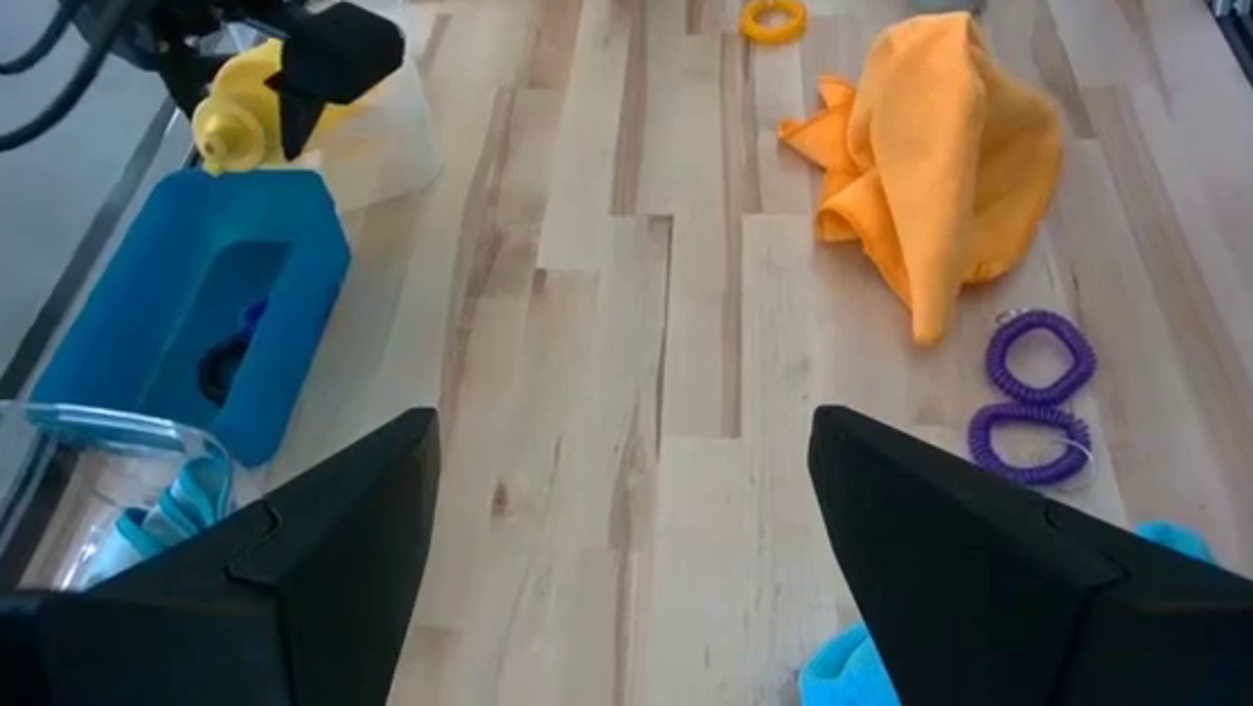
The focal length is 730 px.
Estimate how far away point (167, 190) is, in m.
0.48
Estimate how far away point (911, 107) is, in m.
0.37
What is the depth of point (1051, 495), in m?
0.35
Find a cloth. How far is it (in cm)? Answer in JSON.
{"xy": [934, 140], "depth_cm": 36.5}
